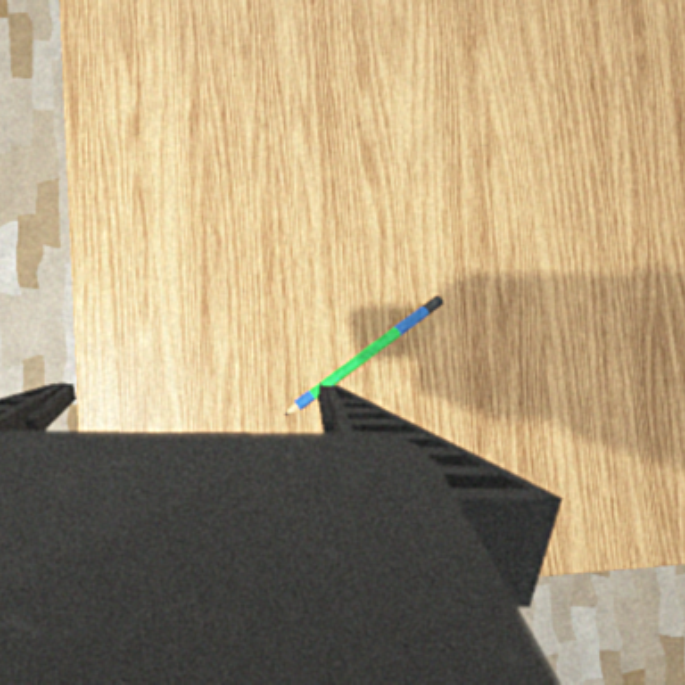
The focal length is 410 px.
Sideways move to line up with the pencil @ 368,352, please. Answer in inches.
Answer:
Approximately 4 in right.
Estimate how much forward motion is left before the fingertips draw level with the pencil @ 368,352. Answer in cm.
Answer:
That'd be 17 cm.
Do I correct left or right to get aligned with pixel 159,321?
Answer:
Left for pixel 159,321.
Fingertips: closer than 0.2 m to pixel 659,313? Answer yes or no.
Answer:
No.
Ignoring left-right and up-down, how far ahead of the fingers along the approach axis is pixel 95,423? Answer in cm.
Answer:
15 cm along the approach axis.
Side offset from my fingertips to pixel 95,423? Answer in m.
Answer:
It comes to 0.11 m left.
